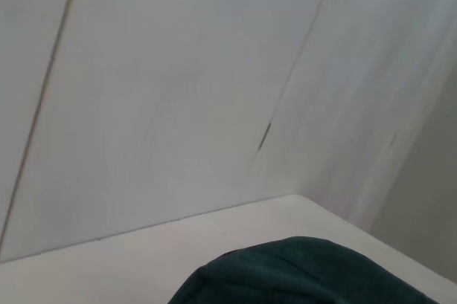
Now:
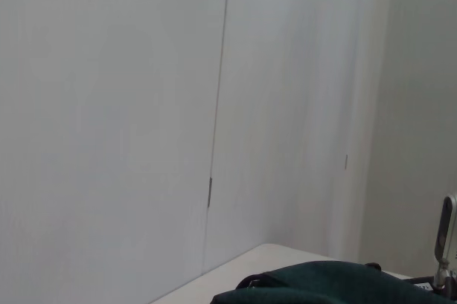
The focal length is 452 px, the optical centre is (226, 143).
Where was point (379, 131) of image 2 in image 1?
[438, 117]
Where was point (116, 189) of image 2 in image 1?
[192, 111]
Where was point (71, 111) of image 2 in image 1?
[176, 31]
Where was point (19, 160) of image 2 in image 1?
[123, 65]
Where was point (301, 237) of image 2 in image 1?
[330, 197]
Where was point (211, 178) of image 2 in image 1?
[272, 122]
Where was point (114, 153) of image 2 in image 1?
[199, 78]
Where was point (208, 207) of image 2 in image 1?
[261, 148]
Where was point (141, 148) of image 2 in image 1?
[223, 79]
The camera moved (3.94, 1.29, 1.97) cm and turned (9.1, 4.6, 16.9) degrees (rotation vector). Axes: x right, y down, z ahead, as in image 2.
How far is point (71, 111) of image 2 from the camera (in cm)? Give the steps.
Match in image 1: (176, 31)
Lens distortion: small
Without the rotation = (176, 31) rotated by (-9.1, -4.6, -16.9) degrees = (121, 127)
Shift in x = 121 - 71 = 50 px
Pixels from centre = 121 - 226 = -105 px
Depth = (focal length * move right - pixels from centre * move ahead) / shift = (452 * 3.94 - (-105) * 1.97) / 50 = (1780.88 - (-206.85)) / 50 = 1987.73 / 50 = 39.8 cm
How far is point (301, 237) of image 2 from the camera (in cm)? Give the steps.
Match in image 1: (330, 197)
Lens distortion: small
Without the rotation = (330, 197) rotated by (-9.1, -4.6, -16.9) degrees = (317, 241)
Shift in x = 317 - 301 = 16 px
Pixels from centre = 317 - 226 = 91 px
Depth = (focal length * move right - pixels from centre * move ahead) / shift = (452 * 3.94 - 91 * 1.97) / 16 = (1780.88 - 179.27) / 16 = 1601.61 / 16 = 100.1 cm
